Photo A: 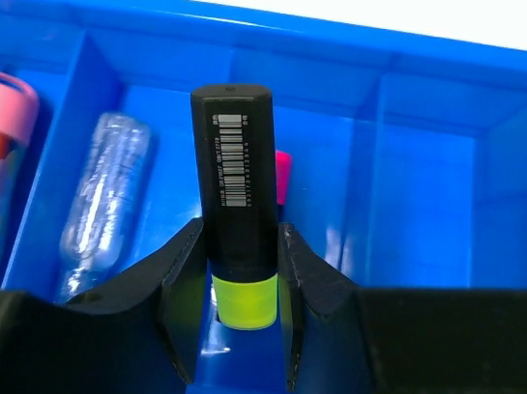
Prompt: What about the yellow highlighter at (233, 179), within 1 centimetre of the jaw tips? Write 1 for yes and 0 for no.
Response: 0

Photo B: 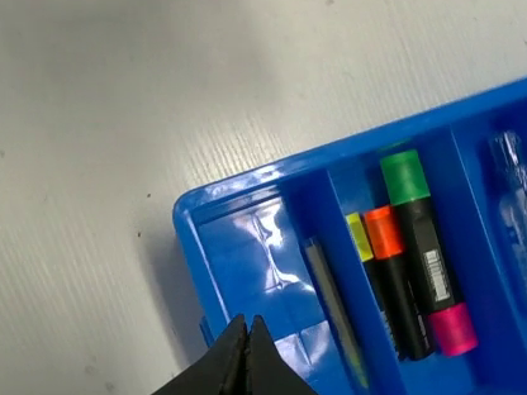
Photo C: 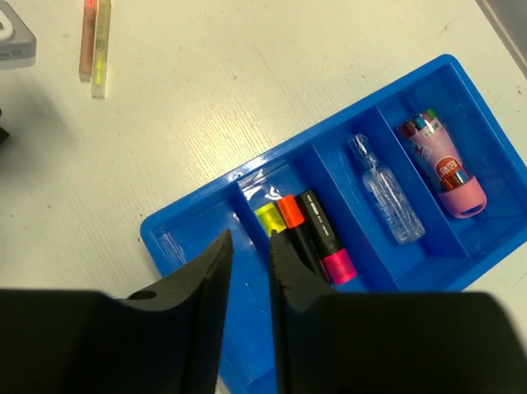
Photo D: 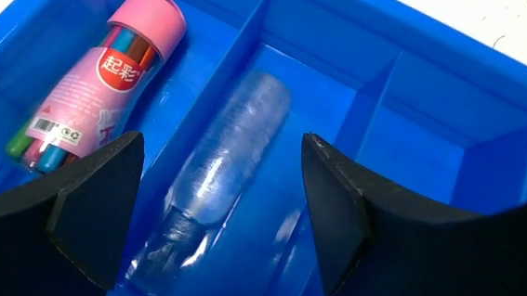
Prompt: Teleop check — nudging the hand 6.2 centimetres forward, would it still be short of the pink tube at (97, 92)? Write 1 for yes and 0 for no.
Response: 0

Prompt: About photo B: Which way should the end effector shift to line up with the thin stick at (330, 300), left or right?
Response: right

